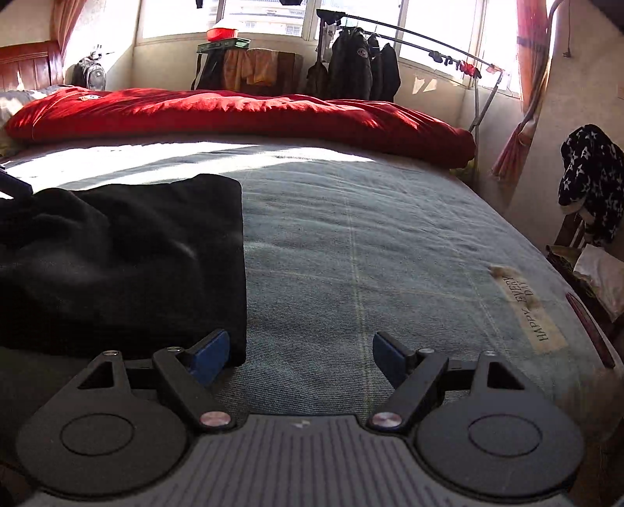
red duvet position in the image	(234, 113)
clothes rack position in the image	(363, 66)
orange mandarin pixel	Not in this picture
